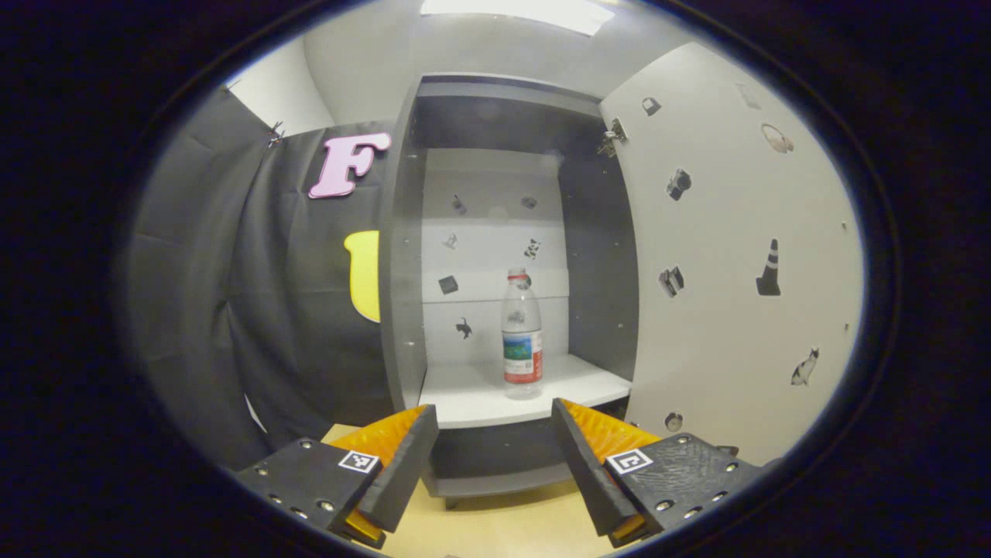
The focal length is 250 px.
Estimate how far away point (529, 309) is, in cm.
36.2
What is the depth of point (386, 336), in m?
0.243
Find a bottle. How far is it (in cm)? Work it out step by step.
Pixel: (521, 311)
Edges: (502, 334), (540, 332)
Apparent size = sqrt((540 - 502)^2 + (334 - 332)^2) = 38 px
Actual size ≈ 5.6 cm
Distance from the camera = focal length * actual size / apparent size = 250 * 5.6 / 38 = 36.8 cm
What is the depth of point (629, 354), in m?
0.361
